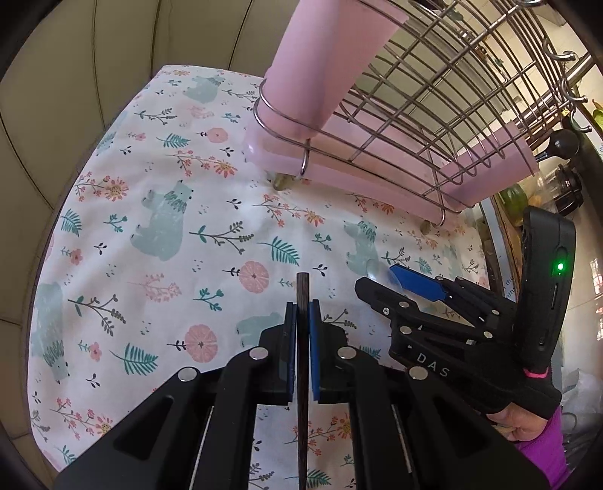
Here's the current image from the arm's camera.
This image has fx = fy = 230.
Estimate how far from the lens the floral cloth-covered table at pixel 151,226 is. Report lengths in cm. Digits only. 13.7
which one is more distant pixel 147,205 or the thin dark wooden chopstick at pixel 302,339 pixel 147,205
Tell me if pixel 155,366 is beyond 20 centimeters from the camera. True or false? False.
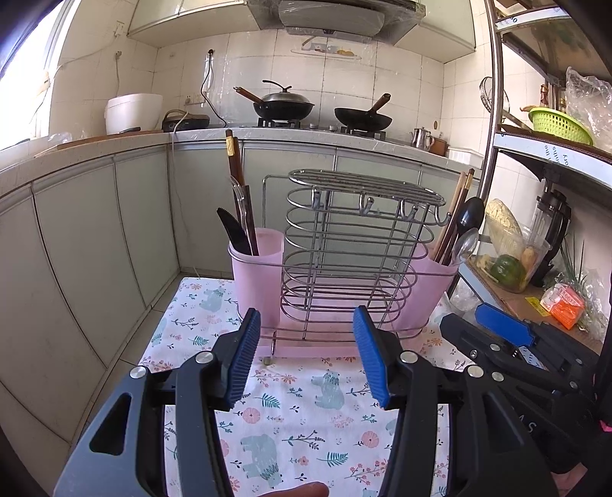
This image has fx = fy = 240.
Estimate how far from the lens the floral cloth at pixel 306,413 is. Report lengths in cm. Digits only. 22.9
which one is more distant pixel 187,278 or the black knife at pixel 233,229 pixel 187,278
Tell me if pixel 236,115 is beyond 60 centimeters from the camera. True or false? True.
